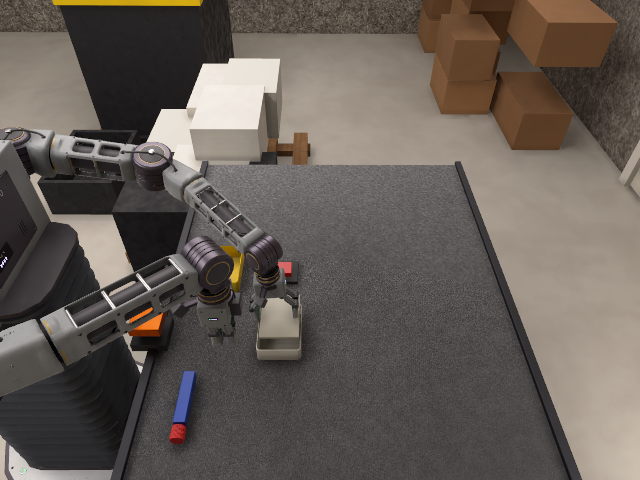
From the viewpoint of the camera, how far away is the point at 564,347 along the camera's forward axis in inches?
93.36

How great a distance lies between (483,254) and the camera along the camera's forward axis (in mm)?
1632

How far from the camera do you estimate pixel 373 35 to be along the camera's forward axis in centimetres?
522.0

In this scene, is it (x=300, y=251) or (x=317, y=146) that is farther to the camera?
(x=317, y=146)

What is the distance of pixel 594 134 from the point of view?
375.7 centimetres

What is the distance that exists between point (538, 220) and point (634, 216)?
24.78 inches

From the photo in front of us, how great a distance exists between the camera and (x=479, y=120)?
3940 mm

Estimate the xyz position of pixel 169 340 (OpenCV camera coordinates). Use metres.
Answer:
(-0.423, 0.283, 1.364)

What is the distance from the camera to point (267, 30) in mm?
5215

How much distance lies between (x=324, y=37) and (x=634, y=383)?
4.304m

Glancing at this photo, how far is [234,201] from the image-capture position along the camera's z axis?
1824mm

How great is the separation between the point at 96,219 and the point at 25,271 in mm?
1972

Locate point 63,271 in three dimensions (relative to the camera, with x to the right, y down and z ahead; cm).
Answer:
(-63.4, 7.8, 119.8)

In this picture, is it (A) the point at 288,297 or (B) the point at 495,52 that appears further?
(B) the point at 495,52

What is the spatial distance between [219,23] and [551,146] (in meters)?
2.642

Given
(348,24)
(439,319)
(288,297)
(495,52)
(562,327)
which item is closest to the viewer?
(288,297)

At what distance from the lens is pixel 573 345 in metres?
2.380

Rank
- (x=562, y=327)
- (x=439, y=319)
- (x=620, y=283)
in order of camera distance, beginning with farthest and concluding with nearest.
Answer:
(x=620, y=283), (x=562, y=327), (x=439, y=319)

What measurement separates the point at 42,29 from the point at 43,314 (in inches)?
206.53

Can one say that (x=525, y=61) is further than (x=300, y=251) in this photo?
Yes

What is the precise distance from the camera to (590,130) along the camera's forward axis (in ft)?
12.504

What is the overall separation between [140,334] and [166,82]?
8.033ft

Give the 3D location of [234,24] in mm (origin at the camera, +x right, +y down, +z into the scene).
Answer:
(-912, -2298, 5169)
